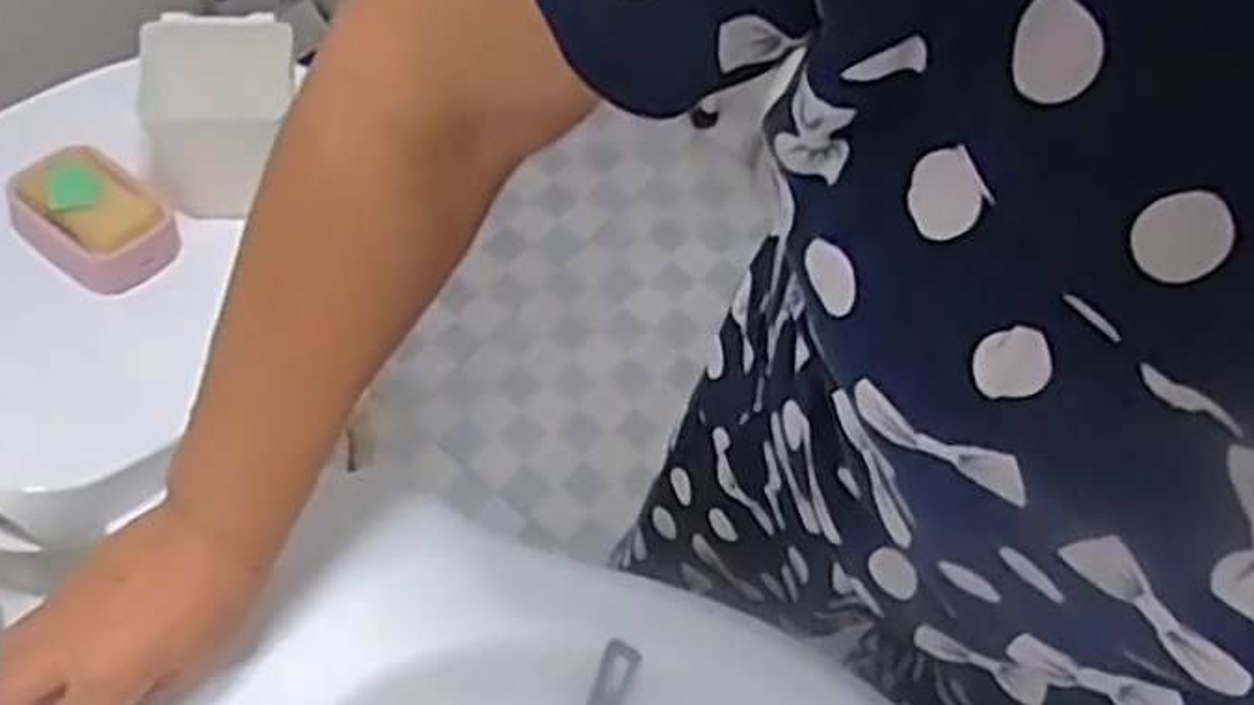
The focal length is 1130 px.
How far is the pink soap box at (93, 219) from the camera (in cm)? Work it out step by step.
Opposite edges: (26, 165), (154, 276)
True span ~ 13.4 cm
Apparent span = sqrt((154 - 26)**2 + (276 - 165)**2) = 169 px
Distance from the camera = focal length * true span / apparent span = 1130 * 13.4 / 169 = 89.6 cm
